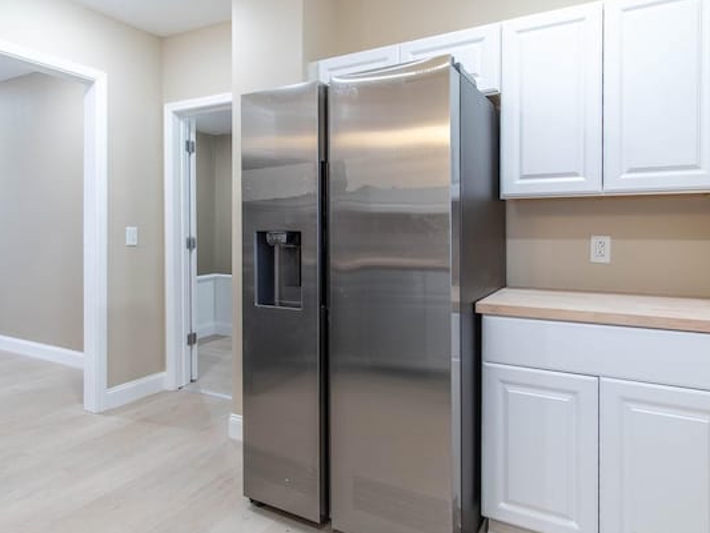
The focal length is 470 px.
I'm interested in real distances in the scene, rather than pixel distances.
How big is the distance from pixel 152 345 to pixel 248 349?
1866 millimetres

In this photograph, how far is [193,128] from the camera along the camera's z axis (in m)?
3.60

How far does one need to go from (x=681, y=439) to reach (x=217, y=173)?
573cm

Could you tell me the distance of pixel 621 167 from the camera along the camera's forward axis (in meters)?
1.79

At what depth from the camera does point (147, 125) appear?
339 centimetres

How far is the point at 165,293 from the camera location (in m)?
3.54

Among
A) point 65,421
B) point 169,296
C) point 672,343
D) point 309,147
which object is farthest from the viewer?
point 169,296

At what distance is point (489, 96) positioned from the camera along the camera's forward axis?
2.05m

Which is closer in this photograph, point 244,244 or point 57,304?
point 244,244

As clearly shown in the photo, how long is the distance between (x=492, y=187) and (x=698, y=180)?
27.4 inches

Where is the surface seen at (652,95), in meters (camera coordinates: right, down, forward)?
(1.07, -0.62, 1.73)

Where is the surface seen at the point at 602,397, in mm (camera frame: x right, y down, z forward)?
(831, 441, 1593)

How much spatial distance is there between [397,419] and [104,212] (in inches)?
98.3

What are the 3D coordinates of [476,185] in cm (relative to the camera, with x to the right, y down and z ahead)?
(46, -30, 178)

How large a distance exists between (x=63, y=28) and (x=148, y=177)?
103 cm

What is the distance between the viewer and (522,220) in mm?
2240

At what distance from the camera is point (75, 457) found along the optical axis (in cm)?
242

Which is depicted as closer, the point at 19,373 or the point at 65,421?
the point at 65,421

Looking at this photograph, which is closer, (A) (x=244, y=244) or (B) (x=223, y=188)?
(A) (x=244, y=244)

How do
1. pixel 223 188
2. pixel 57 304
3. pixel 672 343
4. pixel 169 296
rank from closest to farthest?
pixel 672 343 → pixel 169 296 → pixel 57 304 → pixel 223 188

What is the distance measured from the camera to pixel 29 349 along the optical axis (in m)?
4.35

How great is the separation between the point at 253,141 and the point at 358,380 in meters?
1.07

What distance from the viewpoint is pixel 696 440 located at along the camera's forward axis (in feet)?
4.83
